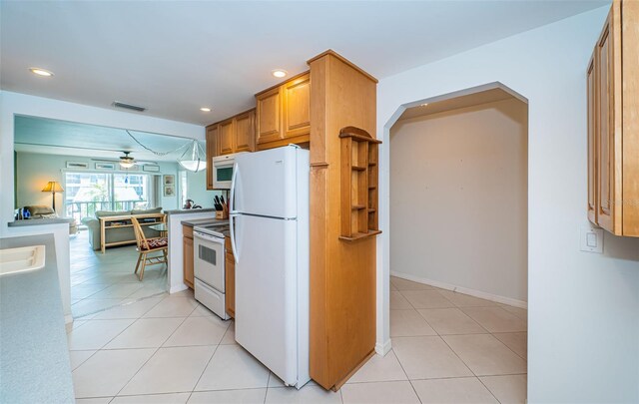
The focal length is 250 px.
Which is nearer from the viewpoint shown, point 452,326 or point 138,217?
point 452,326

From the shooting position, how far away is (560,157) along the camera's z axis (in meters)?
1.38

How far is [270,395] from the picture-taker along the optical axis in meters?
1.66

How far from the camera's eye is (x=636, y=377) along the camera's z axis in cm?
123

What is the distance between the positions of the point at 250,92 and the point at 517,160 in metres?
2.94

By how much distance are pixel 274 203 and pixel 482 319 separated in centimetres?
247

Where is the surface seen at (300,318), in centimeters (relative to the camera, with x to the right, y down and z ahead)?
(-13, 80, 173)

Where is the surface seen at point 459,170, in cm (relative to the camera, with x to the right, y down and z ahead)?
(179, -41, 323)

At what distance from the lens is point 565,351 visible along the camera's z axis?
1.38 meters

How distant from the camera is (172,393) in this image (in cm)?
165

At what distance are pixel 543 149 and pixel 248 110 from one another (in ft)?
8.66

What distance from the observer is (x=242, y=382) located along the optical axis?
177 cm

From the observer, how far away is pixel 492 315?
2.68 meters

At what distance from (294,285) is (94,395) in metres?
1.44

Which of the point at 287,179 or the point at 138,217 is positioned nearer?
the point at 287,179

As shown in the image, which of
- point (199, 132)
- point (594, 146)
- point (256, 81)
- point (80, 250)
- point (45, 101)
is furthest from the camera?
point (80, 250)

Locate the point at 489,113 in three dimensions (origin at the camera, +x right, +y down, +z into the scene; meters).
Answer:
(1.99, -1.04, 2.96)

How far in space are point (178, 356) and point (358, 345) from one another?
144 centimetres

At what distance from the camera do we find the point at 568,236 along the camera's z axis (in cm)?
138

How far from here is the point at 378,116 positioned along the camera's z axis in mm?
2092

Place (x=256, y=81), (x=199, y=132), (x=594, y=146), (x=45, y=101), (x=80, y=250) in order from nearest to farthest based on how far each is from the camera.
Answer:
(x=594, y=146)
(x=256, y=81)
(x=45, y=101)
(x=199, y=132)
(x=80, y=250)

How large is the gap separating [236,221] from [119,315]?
6.13 feet
